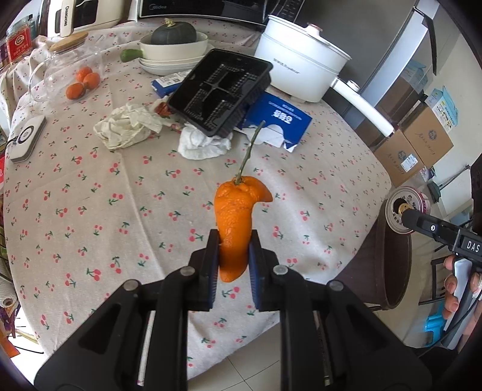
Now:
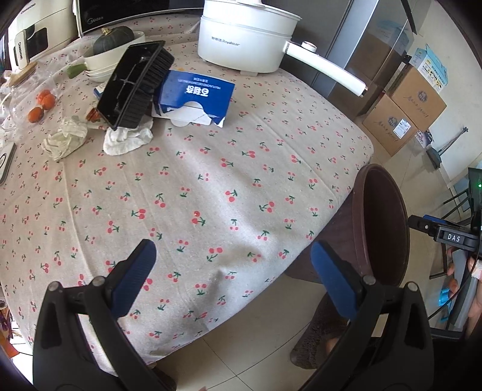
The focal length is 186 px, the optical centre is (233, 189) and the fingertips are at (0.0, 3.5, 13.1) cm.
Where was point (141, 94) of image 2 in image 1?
[241, 107]
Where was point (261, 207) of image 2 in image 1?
[325, 227]
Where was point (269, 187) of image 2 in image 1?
[329, 211]
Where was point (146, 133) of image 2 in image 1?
[224, 144]
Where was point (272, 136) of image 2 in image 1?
[326, 166]
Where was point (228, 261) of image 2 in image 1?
[305, 269]
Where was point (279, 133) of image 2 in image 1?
[330, 164]
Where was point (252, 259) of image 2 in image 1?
[321, 267]
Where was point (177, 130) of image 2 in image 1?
[255, 147]
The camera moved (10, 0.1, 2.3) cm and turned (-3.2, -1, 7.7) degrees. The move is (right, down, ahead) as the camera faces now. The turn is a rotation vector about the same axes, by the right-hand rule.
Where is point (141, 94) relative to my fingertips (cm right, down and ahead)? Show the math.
Match in image 1: (241, 107)
Lens distortion: too large to triangulate
Depth by eye ≈ 16.6 cm
Right of the camera ≈ -10.1 cm
Down from the camera ≈ -10.5 cm
From the fingertips = (right, down, depth) − fingertips = (-10.1, -10.5, 16.6) − (0.0, 3.5, 13.1) = (-10.1, -14.0, 3.5) cm
If I closed now, would that point be between the fingertips? no
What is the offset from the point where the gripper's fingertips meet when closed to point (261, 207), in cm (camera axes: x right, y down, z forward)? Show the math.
Match in image 1: (325, 227)
Lens distortion: too large to triangulate
Depth by eye ≈ 19.6 cm
Right of the camera = (x − centre x) × depth ÷ focal length = (261 − 233) × 19.6 ÷ 186 = 3.0 cm
Down from the camera = (y − centre y) × depth ÷ focal length = (207 − 189) × 19.6 ÷ 186 = 1.9 cm
From the fingertips = (right, down, depth) − fingertips = (3.0, 1.9, 19.6) − (0.0, 3.5, 13.1) = (3.0, -1.6, 6.5) cm
If I closed now, would that point be between the fingertips? no
